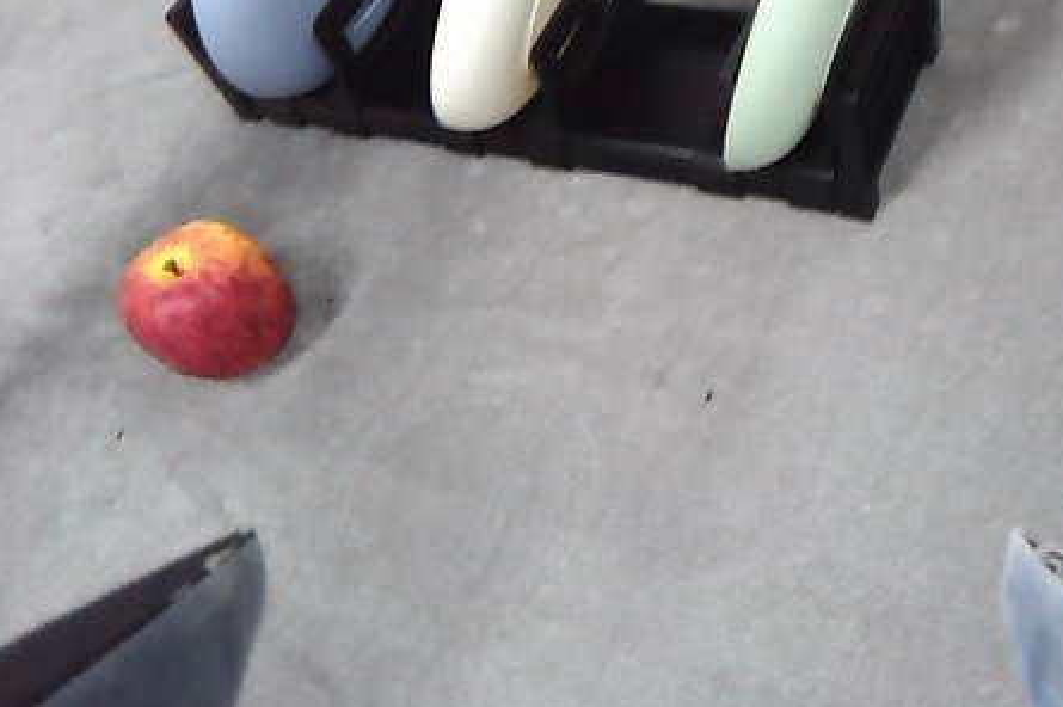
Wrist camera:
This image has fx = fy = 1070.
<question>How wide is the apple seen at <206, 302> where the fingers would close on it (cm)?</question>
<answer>7.4 centimeters</answer>
